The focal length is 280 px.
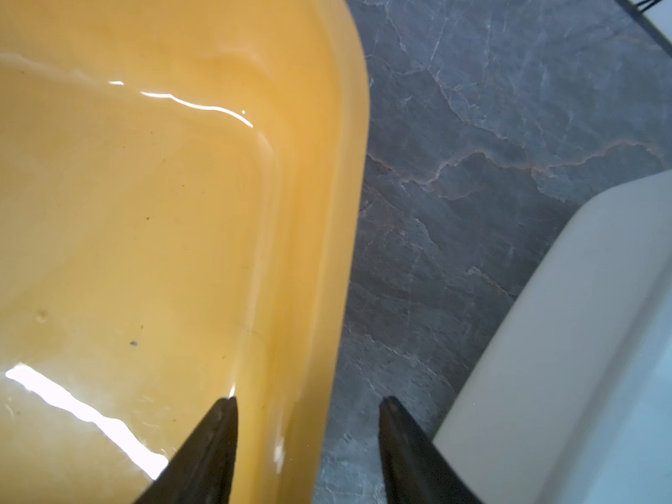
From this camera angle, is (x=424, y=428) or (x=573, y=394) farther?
(x=424, y=428)

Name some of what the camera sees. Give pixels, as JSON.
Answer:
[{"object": "white storage box", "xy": [611, 327]}]

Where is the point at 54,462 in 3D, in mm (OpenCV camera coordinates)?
(-117, 82, 105)

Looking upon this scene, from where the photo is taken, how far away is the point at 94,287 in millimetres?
110

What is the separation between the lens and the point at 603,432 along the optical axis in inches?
3.46

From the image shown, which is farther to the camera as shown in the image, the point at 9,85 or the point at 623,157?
the point at 623,157

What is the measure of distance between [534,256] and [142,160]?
20.6cm

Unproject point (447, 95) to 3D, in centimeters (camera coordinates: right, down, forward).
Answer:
(6.0, -8.0, 16.1)

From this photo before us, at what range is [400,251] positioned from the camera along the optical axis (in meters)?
0.15

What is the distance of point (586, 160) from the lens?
18.0cm

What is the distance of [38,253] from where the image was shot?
0.10 metres

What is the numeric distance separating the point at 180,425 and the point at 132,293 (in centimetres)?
5.8

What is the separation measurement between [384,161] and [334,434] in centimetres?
13.1

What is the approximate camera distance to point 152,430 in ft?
0.38

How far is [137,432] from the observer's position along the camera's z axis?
11.3 centimetres

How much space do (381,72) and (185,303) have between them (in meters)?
0.15

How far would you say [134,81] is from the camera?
11.3 centimetres

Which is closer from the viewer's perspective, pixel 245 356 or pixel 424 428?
pixel 245 356
